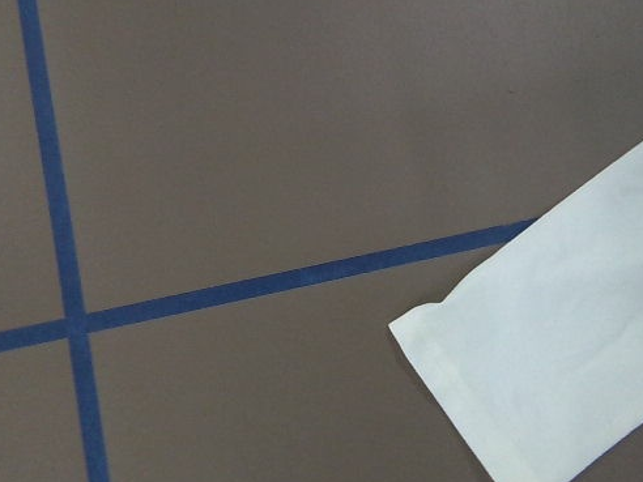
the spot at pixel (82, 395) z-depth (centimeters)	31
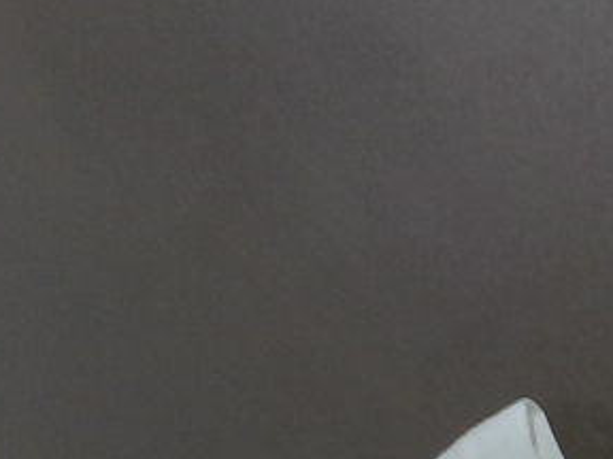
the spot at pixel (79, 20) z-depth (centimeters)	28
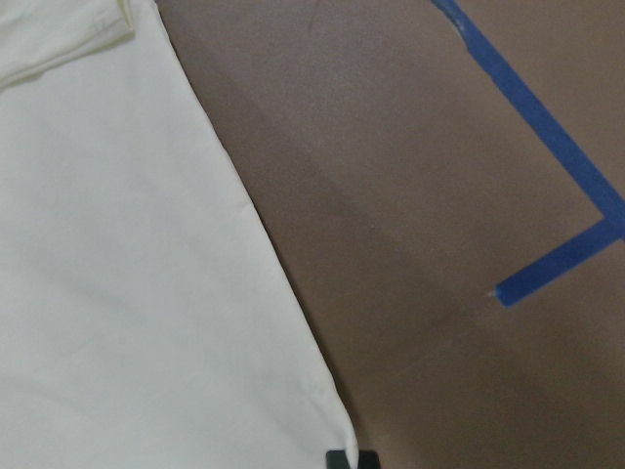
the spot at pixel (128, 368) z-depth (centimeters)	23
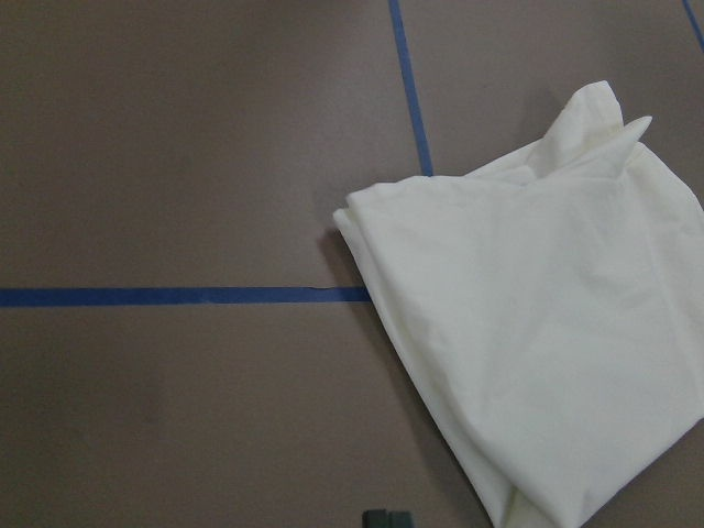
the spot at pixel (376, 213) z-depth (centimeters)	33
